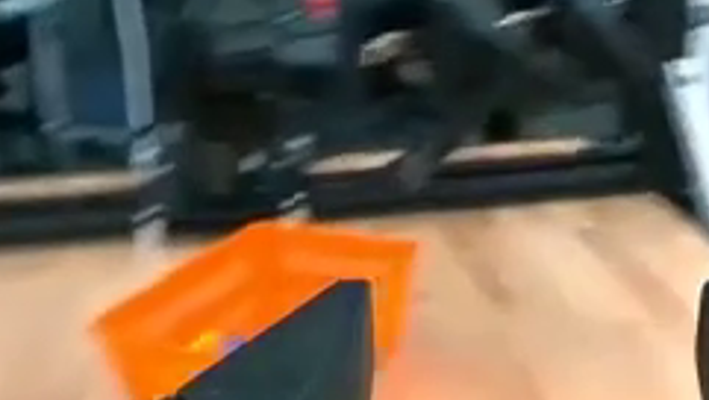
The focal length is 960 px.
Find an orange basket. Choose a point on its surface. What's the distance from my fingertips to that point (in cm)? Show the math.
Where the fingertips would meet: pixel (532, 323), depth ~ 11.0 cm
Orange basket: pixel (236, 289), depth ~ 56.9 cm
Forward = object depth - fingertip depth = 56.9 - 11.0 = 45.9 cm
Right of the fingertips ~ -13.4 cm
Down from the fingertips ~ 6.0 cm
Total distance = sqrt(forward**2 + right**2 + down**2) = sqrt(45.9**2 + (-13.4)**2 + 6.0**2) = 48.2 cm
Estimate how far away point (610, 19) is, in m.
0.499
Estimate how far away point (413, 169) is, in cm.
77.9
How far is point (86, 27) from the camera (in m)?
2.569
